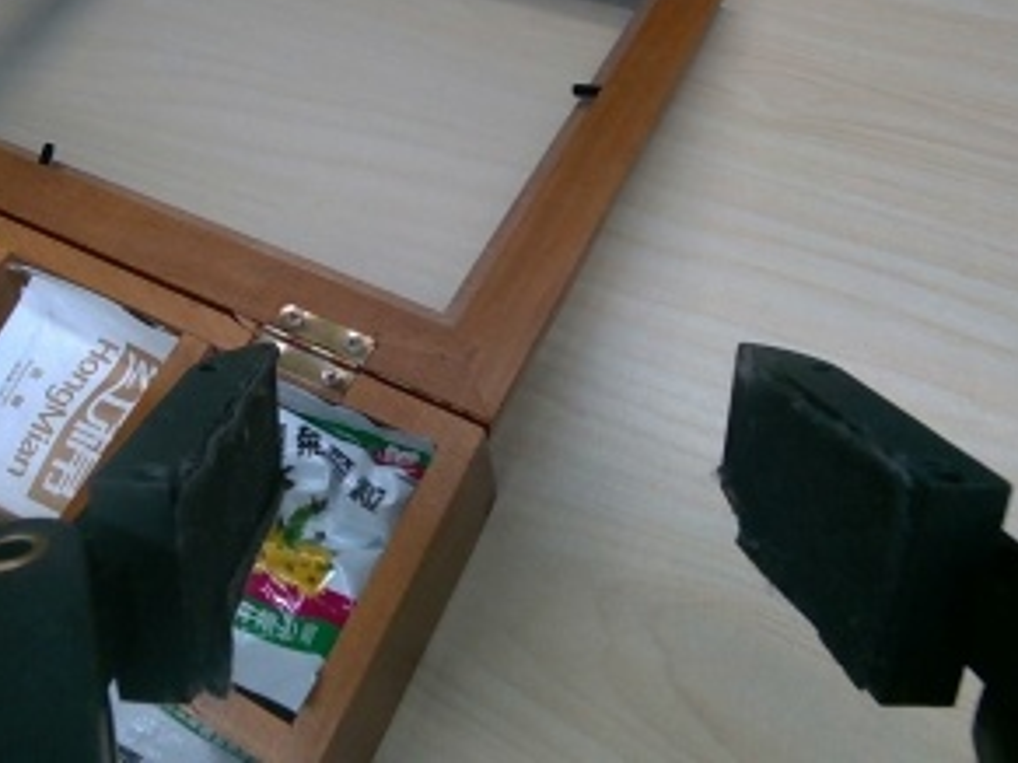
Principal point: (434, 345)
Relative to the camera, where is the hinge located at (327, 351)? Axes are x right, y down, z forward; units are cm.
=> (-2.3, 0.1, 16.0)
